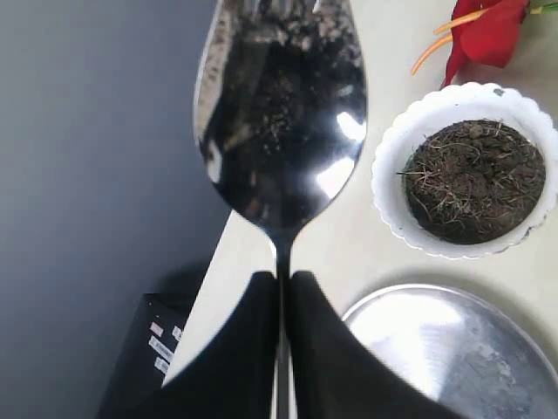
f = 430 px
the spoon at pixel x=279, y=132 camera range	10.6 centimeters
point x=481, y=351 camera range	33.6 centimeters
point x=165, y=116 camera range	76.8 centimeters
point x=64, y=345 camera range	79.0 centimeters
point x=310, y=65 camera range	10.3 centimeters
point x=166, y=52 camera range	72.7 centimeters
